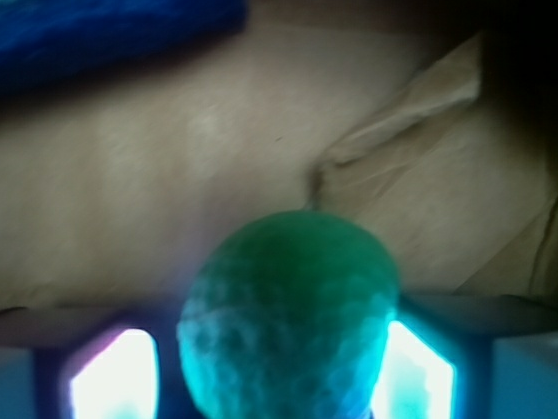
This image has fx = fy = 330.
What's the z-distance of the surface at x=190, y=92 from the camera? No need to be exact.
about 0.08 meters
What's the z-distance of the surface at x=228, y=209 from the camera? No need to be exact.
about 0.08 meters
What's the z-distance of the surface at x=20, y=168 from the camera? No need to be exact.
about 0.08 meters
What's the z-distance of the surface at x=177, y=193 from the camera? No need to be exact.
about 0.08 meters
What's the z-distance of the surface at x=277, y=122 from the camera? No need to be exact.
about 0.08 meters
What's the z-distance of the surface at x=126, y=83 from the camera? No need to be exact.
about 0.08 meters
